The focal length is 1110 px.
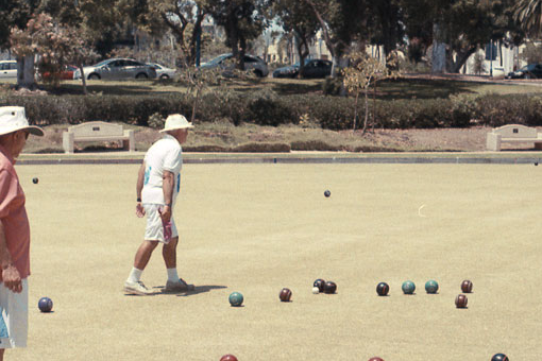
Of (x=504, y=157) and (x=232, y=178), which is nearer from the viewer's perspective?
(x=232, y=178)

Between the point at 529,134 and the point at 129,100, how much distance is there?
1647 centimetres

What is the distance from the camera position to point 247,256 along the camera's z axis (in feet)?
47.9

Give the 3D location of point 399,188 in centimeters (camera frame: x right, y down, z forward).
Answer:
(292, 19, 2574)

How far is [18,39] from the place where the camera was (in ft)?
177

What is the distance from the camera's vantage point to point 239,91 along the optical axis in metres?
55.8

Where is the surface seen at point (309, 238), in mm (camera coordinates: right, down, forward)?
(572, 859, 16508)

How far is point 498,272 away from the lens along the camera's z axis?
13313 mm

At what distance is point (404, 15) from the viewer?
212ft

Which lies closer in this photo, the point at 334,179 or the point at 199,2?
the point at 334,179

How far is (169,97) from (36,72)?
16738 millimetres

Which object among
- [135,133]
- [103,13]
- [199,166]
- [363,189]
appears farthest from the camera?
[103,13]

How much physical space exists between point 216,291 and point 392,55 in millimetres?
43472

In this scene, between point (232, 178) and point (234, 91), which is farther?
point (234, 91)

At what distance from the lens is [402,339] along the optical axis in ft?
31.7

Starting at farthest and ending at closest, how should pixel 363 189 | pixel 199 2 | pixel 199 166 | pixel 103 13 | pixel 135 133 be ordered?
pixel 199 2 > pixel 103 13 > pixel 135 133 > pixel 199 166 > pixel 363 189

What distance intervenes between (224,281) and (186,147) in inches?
1127

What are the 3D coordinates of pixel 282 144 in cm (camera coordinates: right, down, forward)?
(40, -129, 4040)

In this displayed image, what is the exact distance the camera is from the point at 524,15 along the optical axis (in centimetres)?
5603

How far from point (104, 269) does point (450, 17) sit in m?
47.5

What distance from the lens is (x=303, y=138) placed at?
44.9m

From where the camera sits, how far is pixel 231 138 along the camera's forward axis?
44055 mm

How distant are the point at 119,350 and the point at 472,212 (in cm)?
1215
